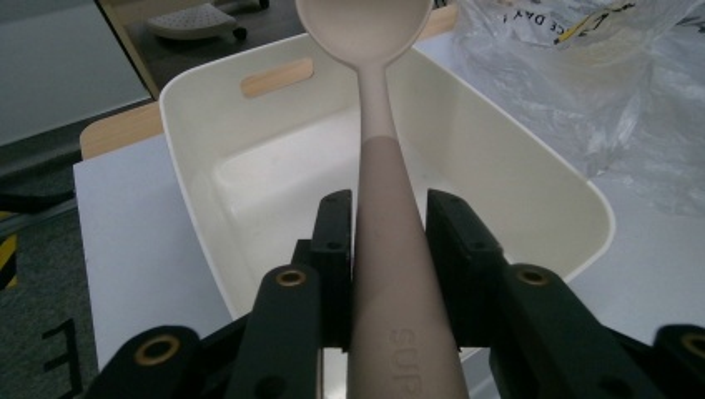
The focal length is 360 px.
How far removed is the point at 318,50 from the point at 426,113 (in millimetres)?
113

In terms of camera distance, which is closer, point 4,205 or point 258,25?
point 4,205

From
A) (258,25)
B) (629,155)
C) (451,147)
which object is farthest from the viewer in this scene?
(258,25)

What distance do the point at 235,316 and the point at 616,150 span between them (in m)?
0.371

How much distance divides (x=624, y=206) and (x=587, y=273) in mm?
83

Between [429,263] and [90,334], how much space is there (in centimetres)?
107.5

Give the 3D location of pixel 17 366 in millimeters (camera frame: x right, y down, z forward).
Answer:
(-776, 386, 832)

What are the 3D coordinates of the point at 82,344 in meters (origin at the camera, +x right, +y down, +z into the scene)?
(-0.652, 0.350, 0.862)

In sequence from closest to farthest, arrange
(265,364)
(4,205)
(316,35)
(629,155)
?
(265,364)
(316,35)
(629,155)
(4,205)

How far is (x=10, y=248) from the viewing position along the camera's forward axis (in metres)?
1.022

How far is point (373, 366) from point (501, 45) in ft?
1.591

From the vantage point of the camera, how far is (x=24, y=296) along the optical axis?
93.8 cm

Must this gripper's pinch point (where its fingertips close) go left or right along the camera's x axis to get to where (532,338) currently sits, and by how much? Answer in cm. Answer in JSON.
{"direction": "right", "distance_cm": 1.9}

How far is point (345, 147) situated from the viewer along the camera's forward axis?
35.6cm

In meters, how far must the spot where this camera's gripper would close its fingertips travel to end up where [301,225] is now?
0.196

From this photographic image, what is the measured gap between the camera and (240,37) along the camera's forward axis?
170.2 centimetres

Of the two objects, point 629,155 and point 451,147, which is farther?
point 629,155

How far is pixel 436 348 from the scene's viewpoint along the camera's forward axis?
65mm

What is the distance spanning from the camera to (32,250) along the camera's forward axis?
3.357ft

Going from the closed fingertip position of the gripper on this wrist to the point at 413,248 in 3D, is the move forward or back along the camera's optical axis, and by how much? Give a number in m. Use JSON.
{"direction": "back", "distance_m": 0.029}

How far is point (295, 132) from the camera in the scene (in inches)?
14.48

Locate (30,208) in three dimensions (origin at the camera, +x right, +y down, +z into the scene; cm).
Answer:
(-96.3, 2.7, 106.9)

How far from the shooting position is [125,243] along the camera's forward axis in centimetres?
29.8

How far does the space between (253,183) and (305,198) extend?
0.172 ft

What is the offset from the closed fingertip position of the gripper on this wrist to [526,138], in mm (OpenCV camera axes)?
(102, -47, 118)

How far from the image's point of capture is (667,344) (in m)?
0.057
